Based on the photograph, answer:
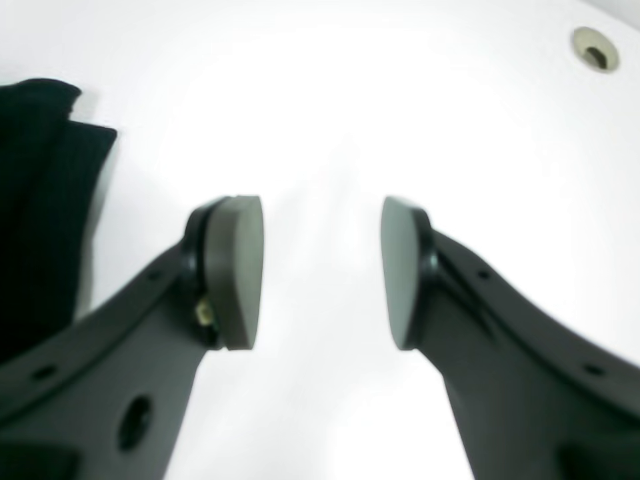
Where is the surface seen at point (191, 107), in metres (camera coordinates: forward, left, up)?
(0.284, 0.101, 0.103)

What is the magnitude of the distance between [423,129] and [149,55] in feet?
0.77

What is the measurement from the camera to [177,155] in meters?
0.27

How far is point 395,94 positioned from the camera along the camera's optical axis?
1.091ft

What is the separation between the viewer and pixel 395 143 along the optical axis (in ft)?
1.04

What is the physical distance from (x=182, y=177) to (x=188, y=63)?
102mm

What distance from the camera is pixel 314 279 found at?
10.53 inches

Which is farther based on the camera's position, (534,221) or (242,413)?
(534,221)

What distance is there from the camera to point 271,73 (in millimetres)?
310

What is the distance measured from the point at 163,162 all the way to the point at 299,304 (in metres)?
0.14

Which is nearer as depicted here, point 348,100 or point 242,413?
point 242,413

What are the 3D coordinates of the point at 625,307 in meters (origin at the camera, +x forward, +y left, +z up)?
(0.315, -0.265, -0.059)

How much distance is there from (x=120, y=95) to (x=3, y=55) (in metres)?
0.09

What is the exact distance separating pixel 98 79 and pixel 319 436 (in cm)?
30.2

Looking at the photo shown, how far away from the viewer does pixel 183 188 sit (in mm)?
264

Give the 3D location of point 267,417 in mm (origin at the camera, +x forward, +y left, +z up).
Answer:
(234, 34, -114)

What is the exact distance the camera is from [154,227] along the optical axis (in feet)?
0.82

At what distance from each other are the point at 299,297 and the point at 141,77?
21.0cm

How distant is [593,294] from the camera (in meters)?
0.31

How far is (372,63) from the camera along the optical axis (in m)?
0.34
